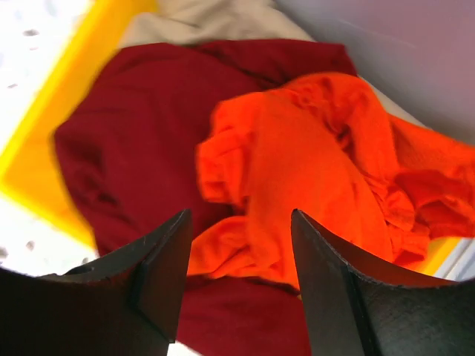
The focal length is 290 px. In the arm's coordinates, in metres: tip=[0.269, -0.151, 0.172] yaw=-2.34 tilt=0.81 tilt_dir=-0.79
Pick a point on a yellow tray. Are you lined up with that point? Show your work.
Yellow tray: at (30, 176)
Spot straight below the gripper: (239, 202)
Offset right in the image ≈ -0.177 m
Offset up in the image ≈ 0.016 m
Image right, in the arm's axes = (cos(yaw), sin(yaw)) = (cos(-2.34), sin(-2.34)) = (-0.696, -0.718)
Image up, in the arm's axes = (-sin(yaw), cos(yaw)) = (0.718, -0.696)
Move = offset right · image right + offset up · image up = -0.177 · (-0.696, -0.718) + 0.016 · (0.718, -0.696) = (0.135, 0.116) m
Target = tip + move = (0.269, -0.151) + (0.135, 0.116) = (0.404, -0.035) m
Distance to move = √(0.135² + 0.116²) = 0.178 m
Lined up (within 0.02 m)? 0.178 ≥ 0.02, so no
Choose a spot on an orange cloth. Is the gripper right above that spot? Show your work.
Orange cloth: at (312, 144)
Spot straight below the gripper: (239, 202)
Offset right in the image ≈ 0.049 m
Offset up in the image ≈ 0.040 m
Image right, in the arm's axes = (cos(yaw), sin(yaw)) = (cos(-2.34), sin(-2.34)) = (-0.696, -0.718)
Image up, in the arm's axes = (-sin(yaw), cos(yaw)) = (0.718, -0.696)
Move = offset right · image right + offset up · image up = 0.049 · (-0.696, -0.718) + 0.040 · (0.718, -0.696) = (-0.005, -0.063) m
Target = tip + move = (0.269, -0.151) + (-0.005, -0.063) = (0.264, -0.214) m
Distance to move = √((-0.005)² + (-0.063)²) = 0.063 m
Lined up (within 0.02 m)? 0.063 ≥ 0.02, so no
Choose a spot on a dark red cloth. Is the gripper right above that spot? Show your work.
Dark red cloth: at (129, 139)
Spot straight below the gripper: (239, 202)
Offset right in the image ≈ -0.081 m
Offset up in the image ≈ 0.045 m
Image right, in the arm's axes = (cos(yaw), sin(yaw)) = (cos(-2.34), sin(-2.34)) = (-0.696, -0.718)
Image up, in the arm's axes = (-sin(yaw), cos(yaw)) = (0.718, -0.696)
Move = offset right · image right + offset up · image up = -0.081 · (-0.696, -0.718) + 0.045 · (0.718, -0.696) = (0.089, 0.027) m
Target = tip + move = (0.269, -0.151) + (0.089, 0.027) = (0.358, -0.124) m
Distance to move = √(0.089² + 0.027²) = 0.093 m
Lined up (within 0.02 m)? 0.093 ≥ 0.02, so no
